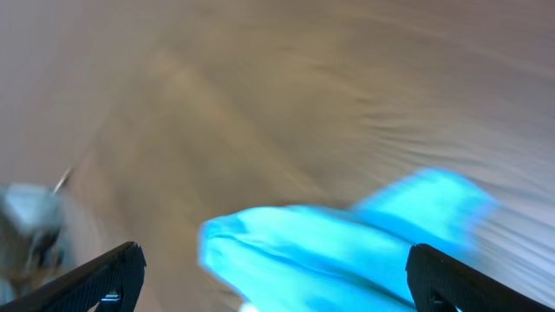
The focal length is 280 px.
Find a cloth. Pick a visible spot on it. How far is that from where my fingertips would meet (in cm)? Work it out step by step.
Where the fingertips would meet: at (274, 258), depth ≈ 9.5 cm
Cloth: at (307, 258), depth ≈ 30.5 cm
Forward = object depth − fingertip depth = 30.5 − 9.5 = 21.0 cm
Right of the fingertips ≈ 3.5 cm
Down from the fingertips ≈ 7.8 cm
Distance = √(forward² + right² + down²) = √(21.0² + 3.5² + 7.8²) = 22.7 cm
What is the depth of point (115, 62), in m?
0.588
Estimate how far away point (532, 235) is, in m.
0.221
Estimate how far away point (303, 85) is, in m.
0.375
